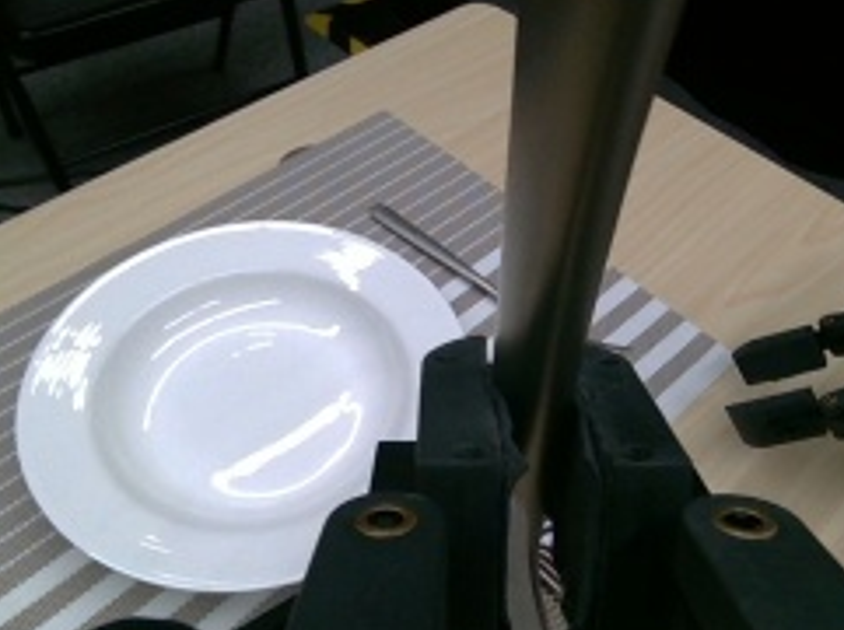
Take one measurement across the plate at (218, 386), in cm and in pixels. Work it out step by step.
Physical size ≈ 20.5 cm
Edges: (93, 555), (349, 235)
Apparent size = sqrt((349 - 93)^2 + (555 - 235)^2) = 410 px
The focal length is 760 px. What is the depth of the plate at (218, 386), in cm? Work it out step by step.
Distance from the camera = focal length * physical size / apparent size = 760 * 20.5 / 410 = 38.0 cm
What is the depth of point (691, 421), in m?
0.405
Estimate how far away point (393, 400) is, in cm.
38.1
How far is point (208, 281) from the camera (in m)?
0.404
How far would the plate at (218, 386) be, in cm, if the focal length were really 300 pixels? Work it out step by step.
Distance from the camera = focal length * physical size / apparent size = 300 * 20.5 / 410 = 15.0 cm
